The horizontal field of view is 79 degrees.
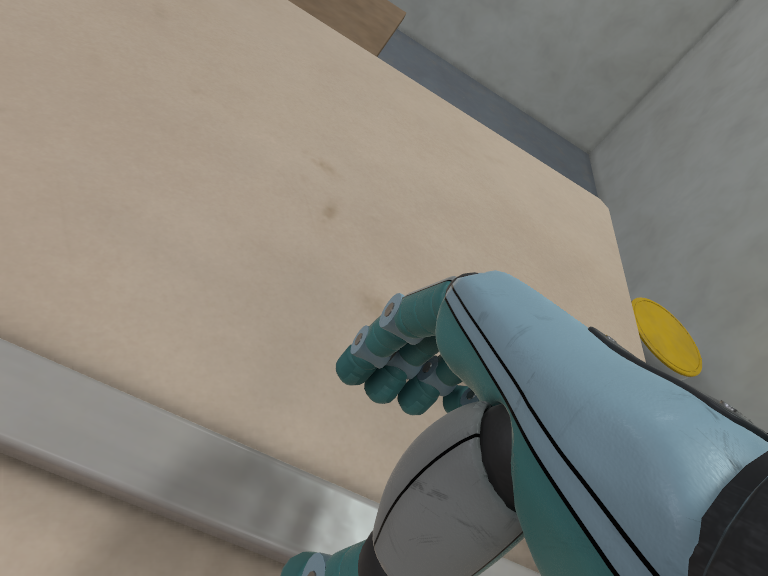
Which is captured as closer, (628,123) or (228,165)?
(228,165)

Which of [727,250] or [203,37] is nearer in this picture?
[203,37]

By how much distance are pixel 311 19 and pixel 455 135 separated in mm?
260

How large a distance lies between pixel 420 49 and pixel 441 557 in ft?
11.18

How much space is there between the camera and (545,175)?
706 millimetres

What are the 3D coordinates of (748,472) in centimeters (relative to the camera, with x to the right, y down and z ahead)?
(5.0, 2.5, 6.3)

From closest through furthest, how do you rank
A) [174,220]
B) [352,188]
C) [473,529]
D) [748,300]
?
[473,529]
[174,220]
[352,188]
[748,300]

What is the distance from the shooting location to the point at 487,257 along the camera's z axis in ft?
1.64

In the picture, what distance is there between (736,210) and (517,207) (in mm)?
1852

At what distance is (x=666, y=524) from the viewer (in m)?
0.06

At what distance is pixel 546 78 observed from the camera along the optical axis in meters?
3.11

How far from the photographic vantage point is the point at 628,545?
6.4cm

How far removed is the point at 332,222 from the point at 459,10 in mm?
3103

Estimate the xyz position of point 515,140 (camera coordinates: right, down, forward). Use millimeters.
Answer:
(823, -923, 2901)

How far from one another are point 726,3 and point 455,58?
5.104 ft

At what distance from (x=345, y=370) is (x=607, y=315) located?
1.442ft

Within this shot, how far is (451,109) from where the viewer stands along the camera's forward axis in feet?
2.26

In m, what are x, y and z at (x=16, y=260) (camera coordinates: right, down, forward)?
(-0.214, -0.016, 0.269)

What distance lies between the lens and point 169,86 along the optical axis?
0.42 m

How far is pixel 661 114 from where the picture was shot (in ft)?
9.11

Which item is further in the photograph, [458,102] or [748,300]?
[458,102]

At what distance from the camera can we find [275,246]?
36.8 cm

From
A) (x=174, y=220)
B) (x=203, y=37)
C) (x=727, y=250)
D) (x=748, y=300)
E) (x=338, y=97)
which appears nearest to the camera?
(x=174, y=220)
